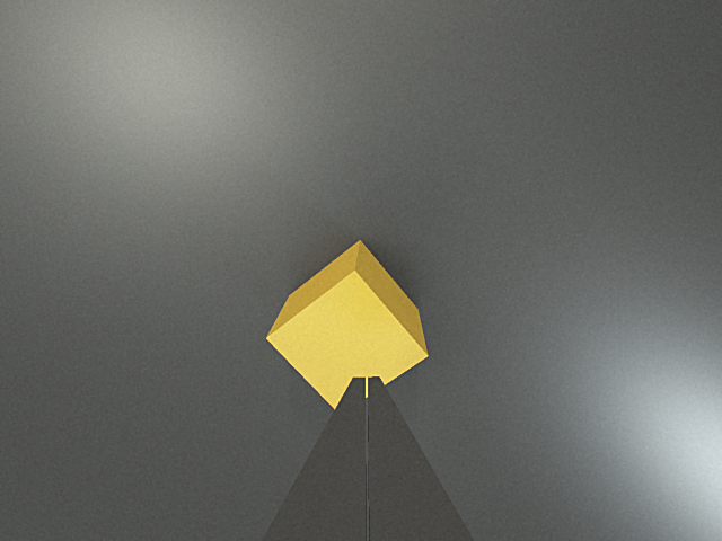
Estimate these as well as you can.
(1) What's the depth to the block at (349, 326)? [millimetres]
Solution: That's 148 millimetres.
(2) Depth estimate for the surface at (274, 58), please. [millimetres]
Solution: 159 millimetres or so.
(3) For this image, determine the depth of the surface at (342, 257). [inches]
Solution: 7 inches, roughly.
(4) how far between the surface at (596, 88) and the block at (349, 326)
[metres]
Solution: 0.13 metres
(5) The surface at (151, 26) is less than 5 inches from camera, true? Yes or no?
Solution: No
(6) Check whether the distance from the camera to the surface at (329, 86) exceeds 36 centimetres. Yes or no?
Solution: No
